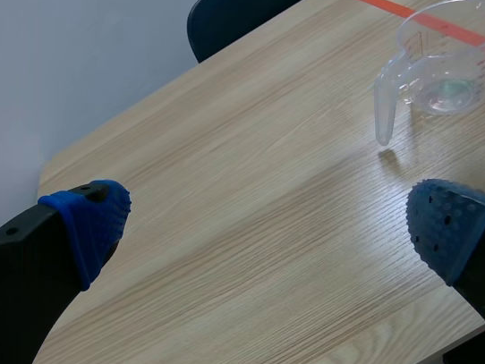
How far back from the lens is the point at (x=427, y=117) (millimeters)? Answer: 378 mm
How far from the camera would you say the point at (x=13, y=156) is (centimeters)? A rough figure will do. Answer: 62 cm
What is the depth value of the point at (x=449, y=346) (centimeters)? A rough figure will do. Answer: 25 cm
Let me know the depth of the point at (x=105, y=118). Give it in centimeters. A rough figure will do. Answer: 79 cm
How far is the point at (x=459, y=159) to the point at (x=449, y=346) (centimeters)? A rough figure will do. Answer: 17 cm
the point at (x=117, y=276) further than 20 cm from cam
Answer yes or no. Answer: yes
